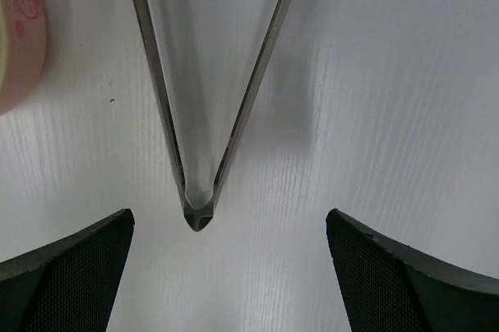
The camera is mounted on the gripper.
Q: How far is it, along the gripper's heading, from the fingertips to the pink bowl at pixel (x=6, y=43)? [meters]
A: 0.053
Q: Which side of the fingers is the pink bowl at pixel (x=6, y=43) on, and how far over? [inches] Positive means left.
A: 3.9
